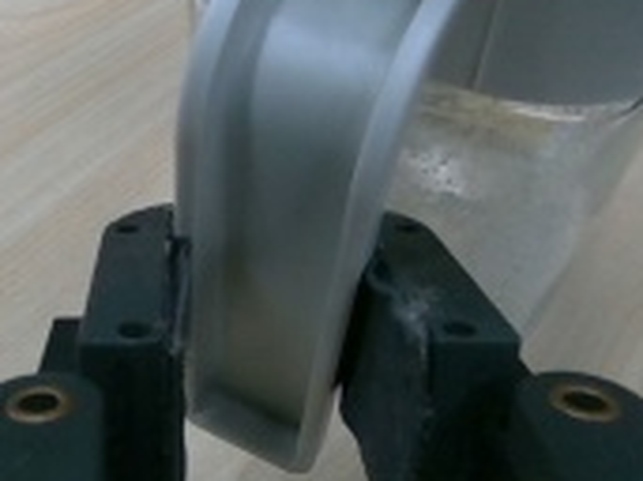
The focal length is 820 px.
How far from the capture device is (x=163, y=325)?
0.249ft

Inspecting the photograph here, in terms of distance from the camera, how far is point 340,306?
0.291 feet

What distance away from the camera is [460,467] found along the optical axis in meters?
0.080

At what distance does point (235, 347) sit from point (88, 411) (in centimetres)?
3.1

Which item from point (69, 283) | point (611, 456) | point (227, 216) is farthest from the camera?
point (69, 283)

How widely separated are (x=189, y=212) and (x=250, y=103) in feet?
0.045

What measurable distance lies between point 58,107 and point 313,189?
13.3cm

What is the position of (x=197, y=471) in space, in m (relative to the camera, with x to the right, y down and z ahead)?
(-0.022, 0.041, 0.144)

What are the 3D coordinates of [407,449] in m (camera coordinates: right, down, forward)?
(0.008, 0.020, 0.081)

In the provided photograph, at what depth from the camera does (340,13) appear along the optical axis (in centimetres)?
7.9

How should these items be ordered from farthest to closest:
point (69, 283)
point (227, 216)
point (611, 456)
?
1. point (69, 283)
2. point (227, 216)
3. point (611, 456)

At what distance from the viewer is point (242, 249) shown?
0.293 ft

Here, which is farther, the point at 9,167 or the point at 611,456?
the point at 9,167

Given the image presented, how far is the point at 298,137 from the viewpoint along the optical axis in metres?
0.081

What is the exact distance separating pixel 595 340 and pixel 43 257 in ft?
0.371

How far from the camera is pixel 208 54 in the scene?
3.01 inches

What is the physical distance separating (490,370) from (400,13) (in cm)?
3.5

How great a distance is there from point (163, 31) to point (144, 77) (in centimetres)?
1.8

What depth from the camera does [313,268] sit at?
87 mm

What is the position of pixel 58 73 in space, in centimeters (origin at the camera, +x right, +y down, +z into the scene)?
(-6.8, -4.3, 20.3)

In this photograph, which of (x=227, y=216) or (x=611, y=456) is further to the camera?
(x=227, y=216)

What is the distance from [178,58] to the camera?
210mm

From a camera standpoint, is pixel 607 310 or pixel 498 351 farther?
pixel 607 310
